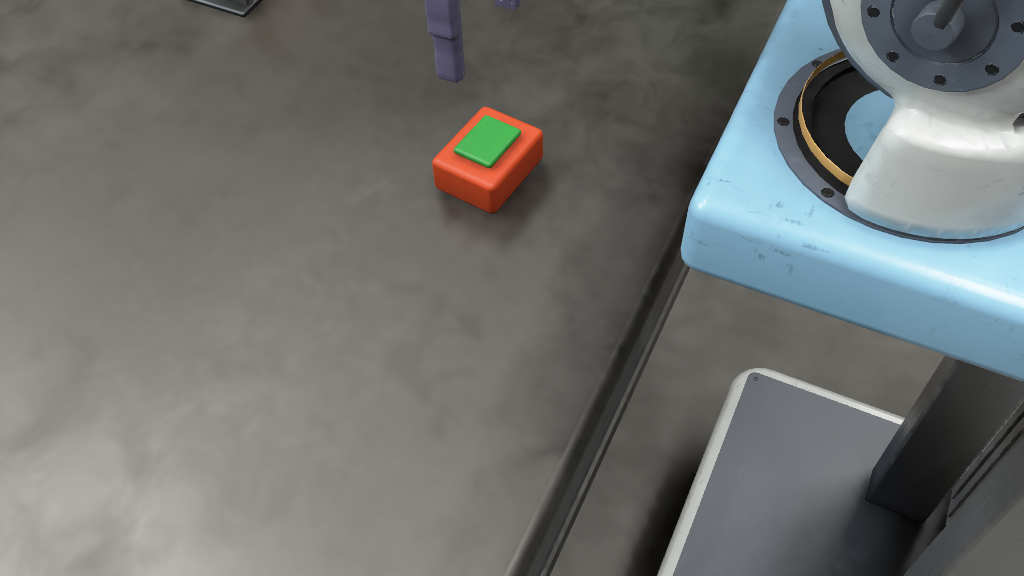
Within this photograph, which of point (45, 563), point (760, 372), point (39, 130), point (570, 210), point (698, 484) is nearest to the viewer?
point (45, 563)

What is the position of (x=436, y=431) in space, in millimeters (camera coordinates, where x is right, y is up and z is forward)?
(-51, -97, 637)

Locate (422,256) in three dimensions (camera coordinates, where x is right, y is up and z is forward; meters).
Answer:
(-0.069, 0.024, 0.729)

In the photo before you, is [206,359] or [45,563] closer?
[45,563]

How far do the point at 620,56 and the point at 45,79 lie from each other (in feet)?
1.732

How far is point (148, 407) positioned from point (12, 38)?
46.5 centimetres

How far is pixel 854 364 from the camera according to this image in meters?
1.666

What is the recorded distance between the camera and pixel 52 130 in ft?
2.702

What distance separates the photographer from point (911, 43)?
13.82 inches

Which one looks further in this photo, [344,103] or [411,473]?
[344,103]

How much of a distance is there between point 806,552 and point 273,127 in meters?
0.874

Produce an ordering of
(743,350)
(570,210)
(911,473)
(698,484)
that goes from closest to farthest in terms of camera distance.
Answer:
(570,210), (911,473), (698,484), (743,350)

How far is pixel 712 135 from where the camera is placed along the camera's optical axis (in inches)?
31.55

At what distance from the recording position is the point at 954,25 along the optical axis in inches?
12.89

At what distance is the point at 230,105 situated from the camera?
838 mm

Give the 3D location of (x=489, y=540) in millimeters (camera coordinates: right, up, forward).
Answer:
(-14, -158, 590)

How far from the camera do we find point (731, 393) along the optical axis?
138.6 cm

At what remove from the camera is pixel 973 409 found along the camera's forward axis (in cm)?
104.2

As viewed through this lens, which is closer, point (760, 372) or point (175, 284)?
point (175, 284)

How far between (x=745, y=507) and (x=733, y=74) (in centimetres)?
66.1

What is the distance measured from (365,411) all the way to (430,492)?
77mm

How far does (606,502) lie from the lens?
1.521 m

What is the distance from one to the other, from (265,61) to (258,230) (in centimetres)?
20.7
